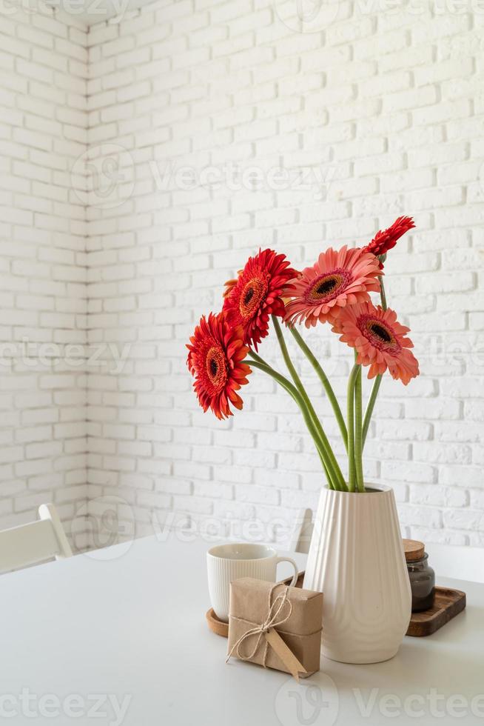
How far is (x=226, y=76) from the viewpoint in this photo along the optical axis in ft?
9.23

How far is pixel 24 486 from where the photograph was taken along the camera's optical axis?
9.73 feet

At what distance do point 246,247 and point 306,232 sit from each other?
10.9 inches

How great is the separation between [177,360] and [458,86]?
4.84 feet

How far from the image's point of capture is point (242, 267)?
2730 mm

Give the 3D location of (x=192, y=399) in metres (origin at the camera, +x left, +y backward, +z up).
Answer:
(0.21, -2.92, -0.15)

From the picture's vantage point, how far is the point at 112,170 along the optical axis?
126 inches

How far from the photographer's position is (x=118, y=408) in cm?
317

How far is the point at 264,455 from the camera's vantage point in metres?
2.70

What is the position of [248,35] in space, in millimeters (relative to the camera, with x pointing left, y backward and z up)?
(-24, -2752, 1272)

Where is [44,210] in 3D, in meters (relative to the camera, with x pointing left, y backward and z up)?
(0.86, -3.10, 0.66)

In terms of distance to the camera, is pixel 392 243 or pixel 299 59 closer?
pixel 392 243

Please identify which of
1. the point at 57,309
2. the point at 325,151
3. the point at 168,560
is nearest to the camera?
the point at 168,560

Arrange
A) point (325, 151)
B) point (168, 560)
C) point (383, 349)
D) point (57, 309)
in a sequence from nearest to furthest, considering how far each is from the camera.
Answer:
point (383, 349) < point (168, 560) < point (325, 151) < point (57, 309)

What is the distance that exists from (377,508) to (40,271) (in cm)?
241

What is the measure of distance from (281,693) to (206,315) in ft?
6.63

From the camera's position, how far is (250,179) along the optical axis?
9.05 ft

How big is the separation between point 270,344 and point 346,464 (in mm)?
537

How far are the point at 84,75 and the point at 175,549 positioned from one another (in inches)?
97.0

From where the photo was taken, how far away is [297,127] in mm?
2631

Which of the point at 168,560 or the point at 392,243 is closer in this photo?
the point at 392,243

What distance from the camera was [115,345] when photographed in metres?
3.18

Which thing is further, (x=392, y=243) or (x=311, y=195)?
(x=311, y=195)
